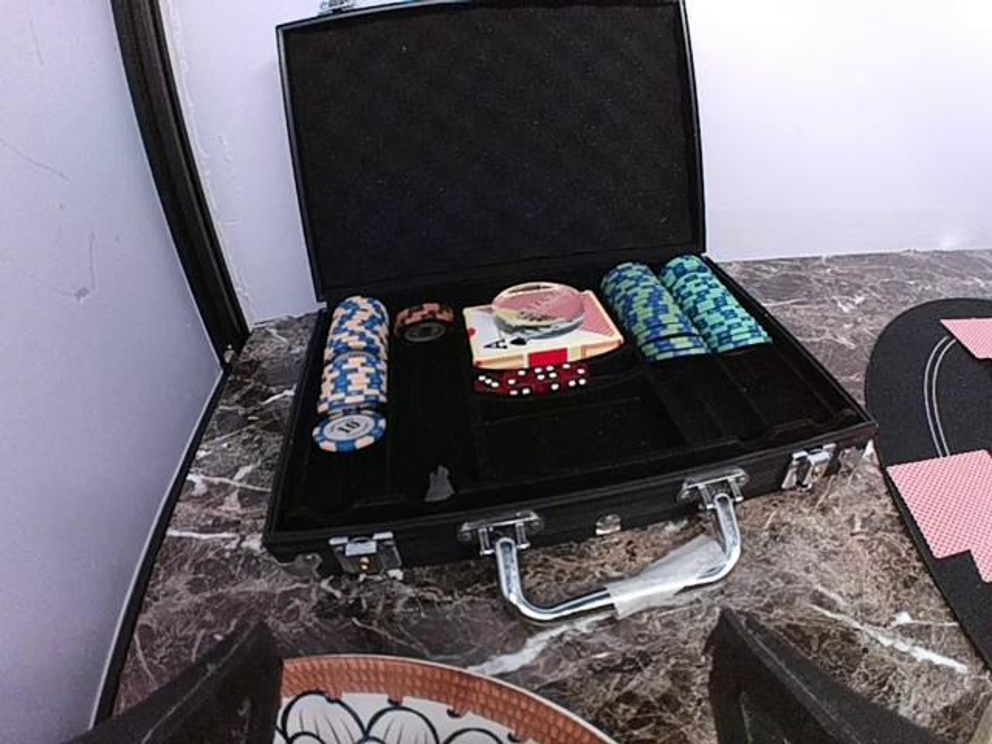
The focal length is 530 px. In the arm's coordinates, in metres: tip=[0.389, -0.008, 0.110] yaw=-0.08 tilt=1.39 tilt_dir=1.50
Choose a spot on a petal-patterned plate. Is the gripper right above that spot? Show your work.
Petal-patterned plate: at (338, 698)
Going straight down, the gripper lands: below the picture
Error right in the picture ≈ -0.058 m
Error up in the picture ≈ 0.017 m
Picture right, in the arm's axes = (cos(yaw), sin(yaw)) = (cos(-0.08), sin(-0.08)) = (0.997, -0.080)
Picture up, in the arm's axes = (-sin(yaw), cos(yaw)) = (0.080, 0.997)
Move = error right · picture right + error up · picture up = -0.058 · (0.997, -0.080) + 0.017 · (0.080, 0.997) = (-0.056, 0.022) m
Goal = tip + move = (0.389, -0.008) + (-0.056, 0.022) = (0.333, 0.014) m
Length of the move = √((-0.056)² + 0.022²) = 0.060 m
Lined up (within 0.02 m)? 0.060 ≥ 0.02, so no
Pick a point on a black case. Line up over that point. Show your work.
Black case: at (484, 146)
Going straight down, the gripper lands: below the picture
Error right in the picture ≈ 0.002 m
Error up in the picture ≈ 0.331 m
Picture right, in the arm's axes = (cos(yaw), sin(yaw)) = (cos(-0.08), sin(-0.08)) = (0.997, -0.080)
Picture up, in the arm's axes = (-sin(yaw), cos(yaw)) = (0.080, 0.997)
Move = error right · picture right + error up · picture up = 0.002 · (0.997, -0.080) + 0.331 · (0.080, 0.997) = (0.028, 0.330) m
Goal = tip + move = (0.389, -0.008) + (0.028, 0.330) = (0.417, 0.322) m
Length of the move = √(0.028² + 0.330²) = 0.331 m
Lined up before moving (within 0.02 m)? 0.331 ≥ 0.02, so no
